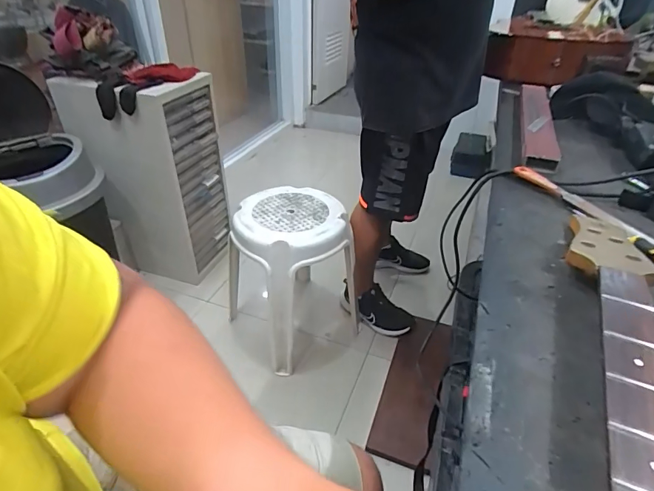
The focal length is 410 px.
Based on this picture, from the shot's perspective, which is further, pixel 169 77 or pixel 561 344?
pixel 169 77

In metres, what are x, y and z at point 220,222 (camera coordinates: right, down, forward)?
(-0.424, -0.093, 1.653)

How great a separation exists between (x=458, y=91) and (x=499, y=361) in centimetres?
83.9

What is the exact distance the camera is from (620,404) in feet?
0.884

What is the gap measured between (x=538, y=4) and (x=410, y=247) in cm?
113.7

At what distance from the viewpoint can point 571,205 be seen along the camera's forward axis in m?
0.557

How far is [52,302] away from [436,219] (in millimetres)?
1450

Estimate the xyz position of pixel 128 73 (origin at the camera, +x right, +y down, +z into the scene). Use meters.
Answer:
(-0.628, -0.544, 1.308)

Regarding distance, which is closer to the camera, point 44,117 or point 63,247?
point 63,247

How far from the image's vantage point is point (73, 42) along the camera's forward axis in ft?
4.010

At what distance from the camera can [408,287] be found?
1646 millimetres

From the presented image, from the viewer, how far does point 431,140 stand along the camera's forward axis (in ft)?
3.320

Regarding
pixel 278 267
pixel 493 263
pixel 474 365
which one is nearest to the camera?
pixel 474 365

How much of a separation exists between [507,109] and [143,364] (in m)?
0.944

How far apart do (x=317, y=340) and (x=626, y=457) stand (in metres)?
1.172

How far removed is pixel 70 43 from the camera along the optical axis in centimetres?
122.3

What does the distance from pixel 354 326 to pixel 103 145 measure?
1018 mm

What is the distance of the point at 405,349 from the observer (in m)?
1.312

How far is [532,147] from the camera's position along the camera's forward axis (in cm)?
68.5

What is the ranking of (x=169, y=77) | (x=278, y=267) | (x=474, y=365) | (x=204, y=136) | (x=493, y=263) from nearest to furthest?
(x=474, y=365), (x=493, y=263), (x=278, y=267), (x=169, y=77), (x=204, y=136)

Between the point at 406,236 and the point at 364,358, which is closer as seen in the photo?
the point at 364,358

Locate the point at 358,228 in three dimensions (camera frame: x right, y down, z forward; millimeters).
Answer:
(98, -54, 1294)

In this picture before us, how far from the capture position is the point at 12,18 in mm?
1589
